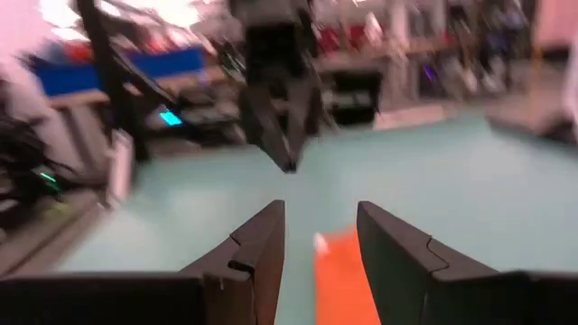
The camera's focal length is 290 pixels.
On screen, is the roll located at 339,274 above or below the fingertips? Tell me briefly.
In the picture, the roll located at 339,274 is below the fingertips.
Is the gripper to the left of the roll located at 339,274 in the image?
yep
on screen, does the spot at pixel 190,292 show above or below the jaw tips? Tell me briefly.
The spot at pixel 190,292 appears below the jaw tips in the picture.
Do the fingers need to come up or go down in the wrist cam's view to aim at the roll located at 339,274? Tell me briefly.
Looks like down.
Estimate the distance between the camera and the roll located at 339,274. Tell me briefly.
Maybe 31.3 cm.
